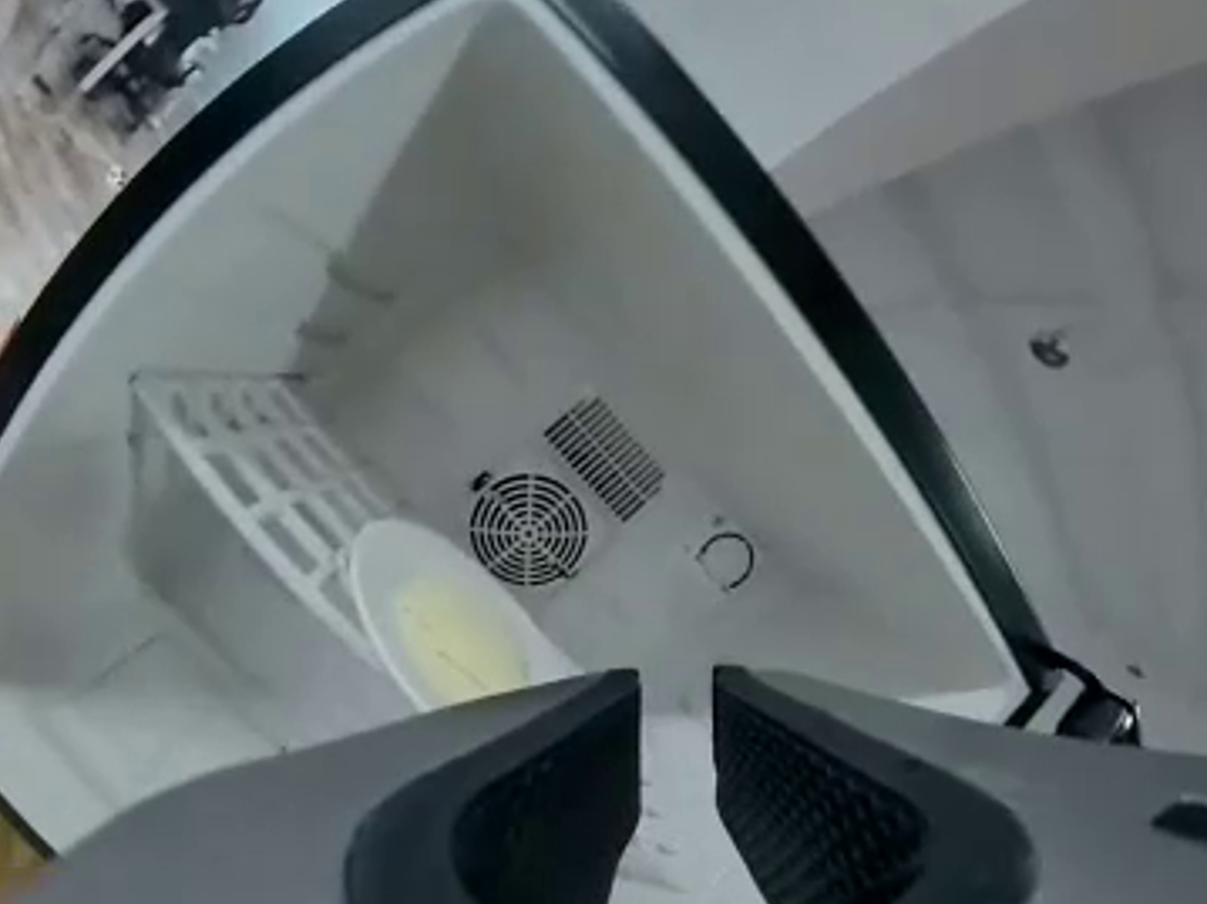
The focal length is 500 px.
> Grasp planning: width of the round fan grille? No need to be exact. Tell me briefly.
About 8 centimeters across.
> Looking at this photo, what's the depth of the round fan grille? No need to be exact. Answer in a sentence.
It's about 34 centimeters away.
